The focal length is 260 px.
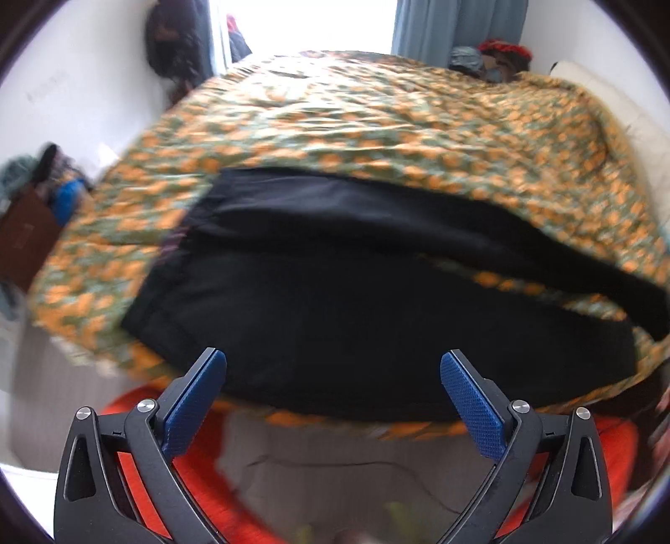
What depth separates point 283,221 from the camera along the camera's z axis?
13.08 inches

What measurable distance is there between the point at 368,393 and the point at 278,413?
97 mm

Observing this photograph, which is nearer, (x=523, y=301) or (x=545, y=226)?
(x=523, y=301)

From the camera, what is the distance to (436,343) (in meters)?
0.275

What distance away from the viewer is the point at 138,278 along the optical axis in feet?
0.994

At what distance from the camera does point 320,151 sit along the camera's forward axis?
1.545 feet

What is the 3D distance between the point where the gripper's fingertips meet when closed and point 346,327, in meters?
0.150

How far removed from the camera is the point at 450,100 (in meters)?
0.784

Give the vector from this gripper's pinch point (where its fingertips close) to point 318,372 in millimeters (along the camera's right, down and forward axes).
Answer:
(-13, 61, 119)

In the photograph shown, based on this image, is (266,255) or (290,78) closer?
(266,255)

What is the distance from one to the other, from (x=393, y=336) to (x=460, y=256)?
162 millimetres

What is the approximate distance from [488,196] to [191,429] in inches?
22.85

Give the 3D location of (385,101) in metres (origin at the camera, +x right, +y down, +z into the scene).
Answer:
(0.173, -0.559, 0.675)

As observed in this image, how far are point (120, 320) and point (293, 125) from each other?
54.6 cm

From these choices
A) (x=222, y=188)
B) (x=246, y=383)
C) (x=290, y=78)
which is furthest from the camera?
(x=290, y=78)

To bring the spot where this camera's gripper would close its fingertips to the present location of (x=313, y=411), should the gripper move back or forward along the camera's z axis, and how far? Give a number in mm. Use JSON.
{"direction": "forward", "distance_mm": 107}

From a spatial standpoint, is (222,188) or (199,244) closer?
(199,244)

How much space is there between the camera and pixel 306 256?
0.324 metres

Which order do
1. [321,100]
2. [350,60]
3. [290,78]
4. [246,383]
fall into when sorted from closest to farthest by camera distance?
[246,383] → [321,100] → [290,78] → [350,60]

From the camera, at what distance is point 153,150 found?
20.49 inches

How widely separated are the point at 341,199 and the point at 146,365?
35.2 cm

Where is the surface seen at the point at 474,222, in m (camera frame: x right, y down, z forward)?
(0.245, -0.094, 0.388)

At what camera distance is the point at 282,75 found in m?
0.824

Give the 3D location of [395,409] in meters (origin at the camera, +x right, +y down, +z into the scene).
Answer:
(0.067, 0.138, 0.239)

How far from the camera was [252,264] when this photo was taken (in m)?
0.313

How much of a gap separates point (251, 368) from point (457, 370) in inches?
8.20

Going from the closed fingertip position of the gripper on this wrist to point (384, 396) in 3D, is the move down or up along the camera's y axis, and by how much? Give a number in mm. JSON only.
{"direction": "down", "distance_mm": 88}
